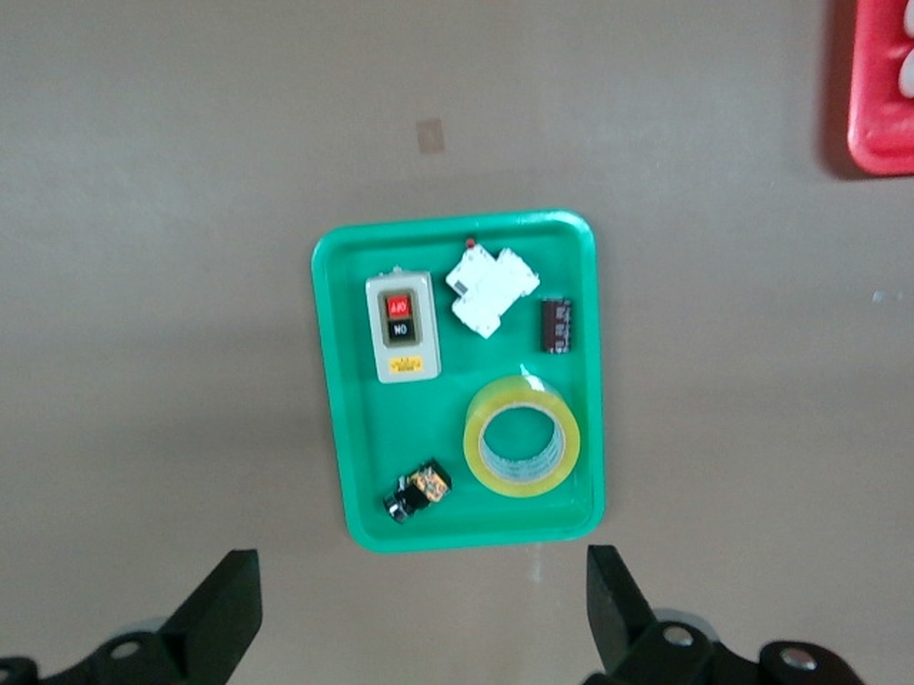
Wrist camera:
Quick one: depth of the green tray near (394, 427)? Give it in cm.

57 cm.

how far sideways is the tape near (531, 477) from the tool tip
Give it in cm.

8 cm right.

how far ahead of the gripper tips is the tape near (531, 477) along its axis
Give it in cm.

37 cm.

Gripper aimed at the green tray near (394, 427), within 5 cm? True or false?

False.

